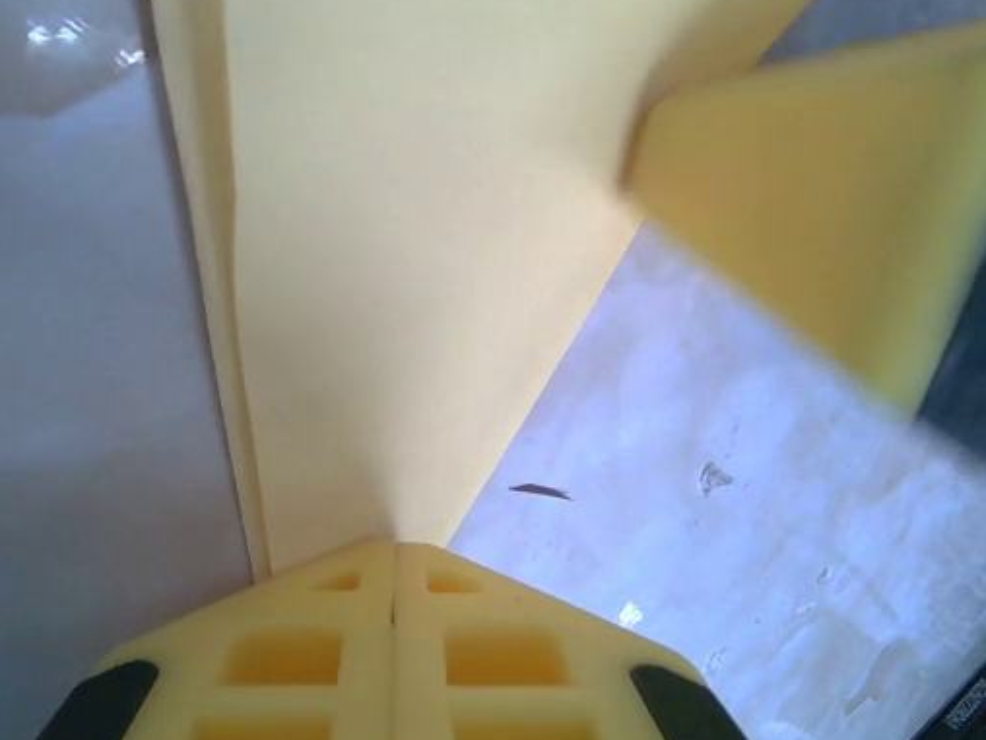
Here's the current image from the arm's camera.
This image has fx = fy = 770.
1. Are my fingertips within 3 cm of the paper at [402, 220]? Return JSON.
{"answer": false}
